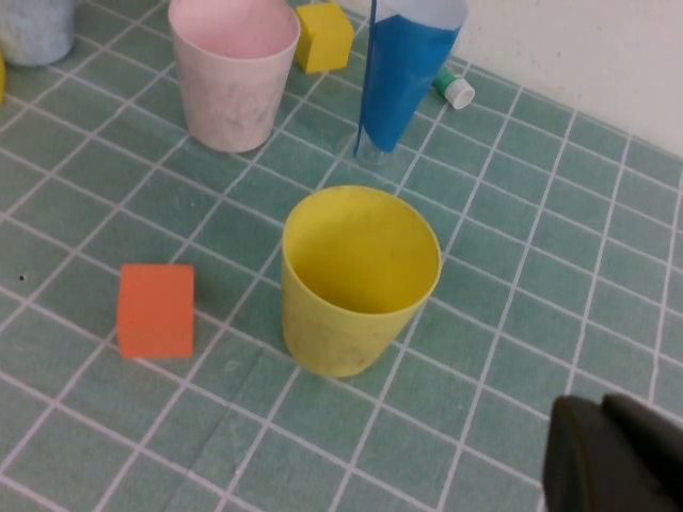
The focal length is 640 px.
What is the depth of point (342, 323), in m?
0.293
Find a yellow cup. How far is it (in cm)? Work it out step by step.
Position in the image: (361, 255)
Opposite edges: (361, 187), (361, 370)
Span in pixels = 370 − 187 = 183 px
True span ≈ 9.9 cm
Depth = focal length × true span / span in pixels = 640 × 9.9 / 183 = 34.6 cm
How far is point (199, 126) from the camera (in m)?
0.432
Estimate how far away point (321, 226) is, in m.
0.343
